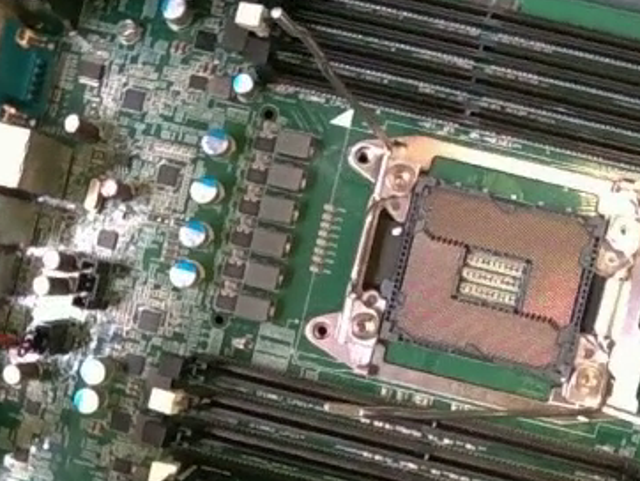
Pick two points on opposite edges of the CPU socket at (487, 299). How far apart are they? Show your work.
Real size ≈ 7.6 cm
Edges: (464, 397), (522, 160)
Apparent size = √((522 − 464)² + (397 − 160)²) = 244 px
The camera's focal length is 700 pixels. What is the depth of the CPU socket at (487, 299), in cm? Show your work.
Distance = focal length × real size / apparent size = 700 × 7.6 / 244 = 21.8 cm
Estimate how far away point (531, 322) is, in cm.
21.4
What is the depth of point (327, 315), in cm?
21.8
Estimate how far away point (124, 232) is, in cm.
22.2
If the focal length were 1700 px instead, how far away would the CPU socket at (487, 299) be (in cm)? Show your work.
Distance = focal length × real size / apparent size = 1700 × 7.6 / 244 = 53.0 cm
